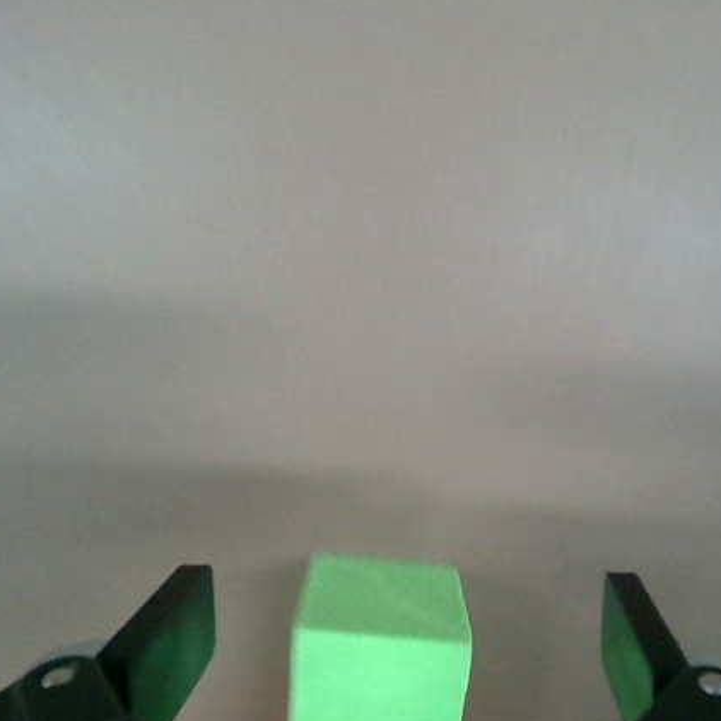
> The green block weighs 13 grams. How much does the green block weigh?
The green block weighs 13 grams.
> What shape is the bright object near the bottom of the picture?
A block, roughly a cube
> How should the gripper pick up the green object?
Center the fingers on either side of it and close them gently on its flat, opposite faces.
> Give the vertical distance between the gripper's pointing direction and the green block near 381,653 in the hand-mounted camera view. In cm, please. Tell me briefly.
Looks like 4.4 centimeters down.
> Which direction and how far sideways to align the fingertips with the green block near 381,653, in cm? Tell me briefly.
1.3 centimeters left or so.
> In the approach direction, what's the distance between the fingertips and the green block near 381,653, in cm? Tell me briefly.
5.5 centimeters along the approach axis.
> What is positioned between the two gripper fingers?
The green block
